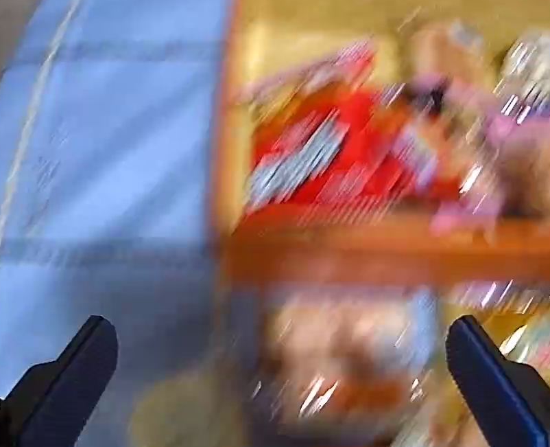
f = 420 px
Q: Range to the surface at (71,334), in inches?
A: 8.9 in.
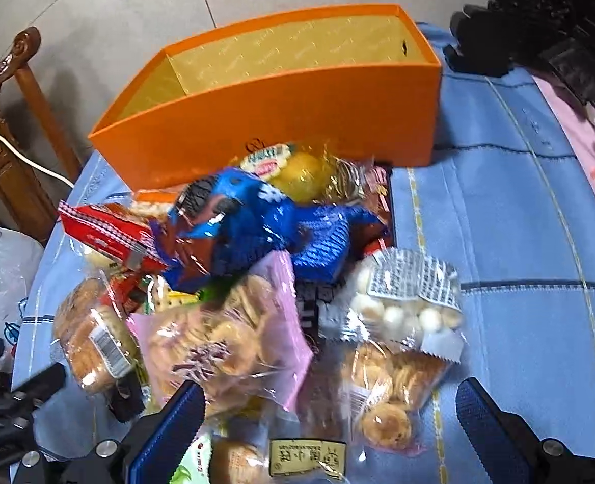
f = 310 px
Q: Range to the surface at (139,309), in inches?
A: 9.6 in.
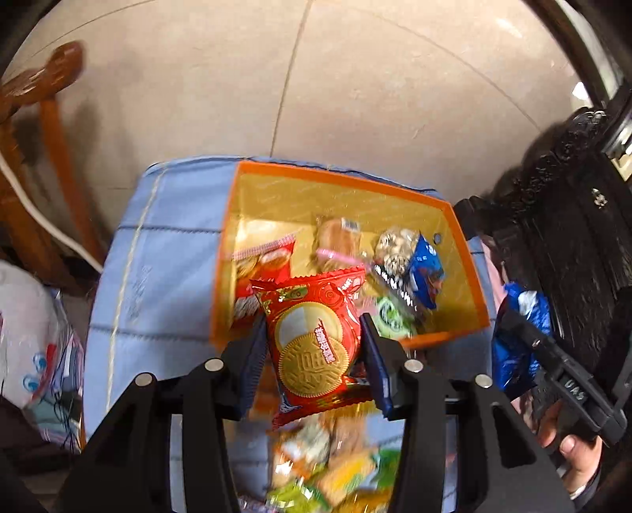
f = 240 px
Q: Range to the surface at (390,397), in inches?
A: 2.6 in.
